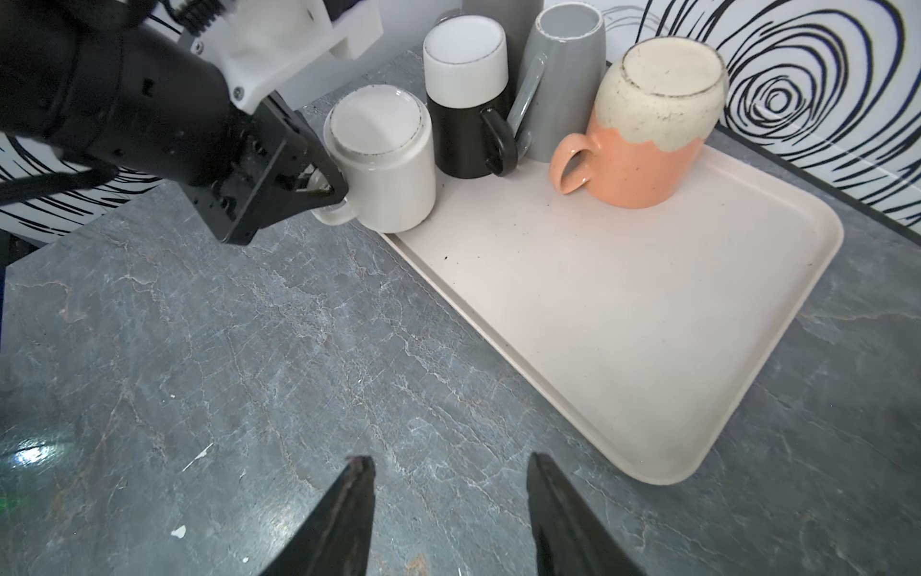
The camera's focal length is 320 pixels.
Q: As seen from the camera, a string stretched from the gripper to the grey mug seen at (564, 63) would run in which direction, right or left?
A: right
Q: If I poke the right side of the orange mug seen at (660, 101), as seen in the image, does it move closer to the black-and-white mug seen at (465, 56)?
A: yes
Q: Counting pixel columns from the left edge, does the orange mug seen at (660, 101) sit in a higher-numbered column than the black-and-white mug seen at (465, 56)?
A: yes
